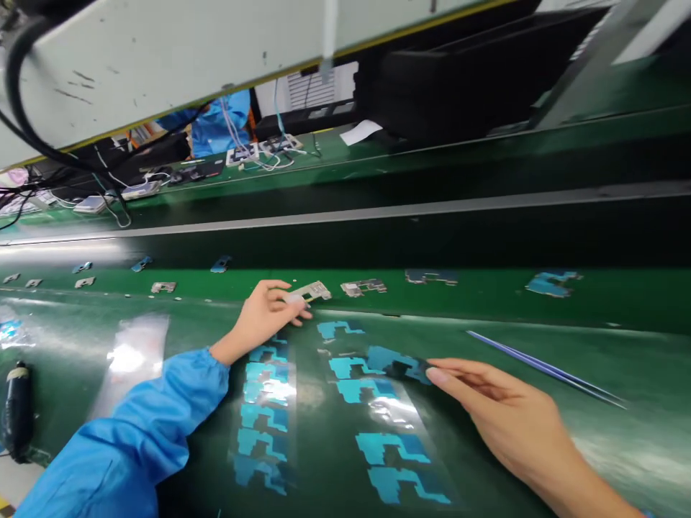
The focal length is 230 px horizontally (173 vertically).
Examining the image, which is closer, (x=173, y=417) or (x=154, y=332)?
(x=173, y=417)

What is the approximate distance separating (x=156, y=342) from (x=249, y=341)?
0.790ft

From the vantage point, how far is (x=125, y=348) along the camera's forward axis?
12.79 inches

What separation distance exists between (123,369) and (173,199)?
2.828ft

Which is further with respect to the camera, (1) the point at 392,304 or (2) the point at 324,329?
(1) the point at 392,304

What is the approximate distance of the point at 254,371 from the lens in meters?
0.347

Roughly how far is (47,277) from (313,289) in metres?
0.921

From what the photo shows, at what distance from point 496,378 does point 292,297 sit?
231 mm

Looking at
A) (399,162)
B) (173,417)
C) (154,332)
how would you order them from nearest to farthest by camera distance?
1. (173,417)
2. (154,332)
3. (399,162)

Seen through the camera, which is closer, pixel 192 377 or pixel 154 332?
pixel 192 377

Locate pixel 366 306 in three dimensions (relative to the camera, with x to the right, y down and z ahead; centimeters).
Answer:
(3.2, 10.9, 45.7)

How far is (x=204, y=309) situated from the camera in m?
0.410

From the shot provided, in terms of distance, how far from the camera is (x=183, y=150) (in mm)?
1296

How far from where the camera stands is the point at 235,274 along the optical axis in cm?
50.1

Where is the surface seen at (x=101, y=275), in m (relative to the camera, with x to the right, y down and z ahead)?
(-0.694, 0.066, 0.463)

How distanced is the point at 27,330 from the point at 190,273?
520mm

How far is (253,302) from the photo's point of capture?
1.081 feet

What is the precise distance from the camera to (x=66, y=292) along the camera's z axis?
0.398 metres

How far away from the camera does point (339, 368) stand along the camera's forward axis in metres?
0.373

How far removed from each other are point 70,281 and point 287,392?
2.496 ft

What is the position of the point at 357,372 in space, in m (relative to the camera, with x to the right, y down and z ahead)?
(0.016, 0.216, 0.374)

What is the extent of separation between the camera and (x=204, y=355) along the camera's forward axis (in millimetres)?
282

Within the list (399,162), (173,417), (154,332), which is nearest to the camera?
(173,417)
